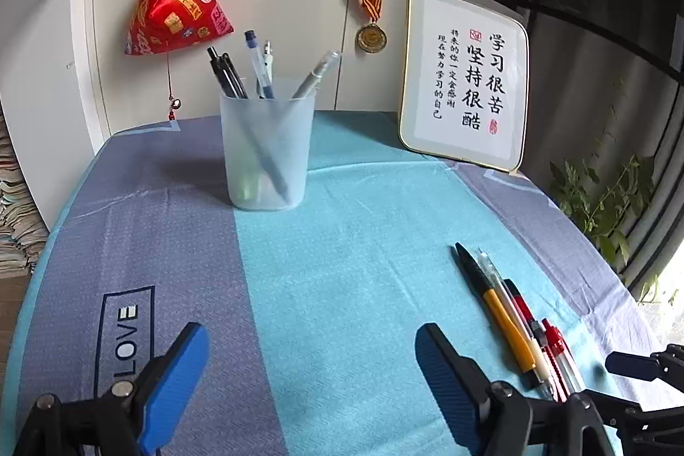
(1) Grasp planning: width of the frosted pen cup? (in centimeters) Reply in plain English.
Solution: Somewhere near 6.4 cm.
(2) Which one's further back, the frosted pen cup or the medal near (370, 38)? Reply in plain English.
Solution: I'd go with the medal.
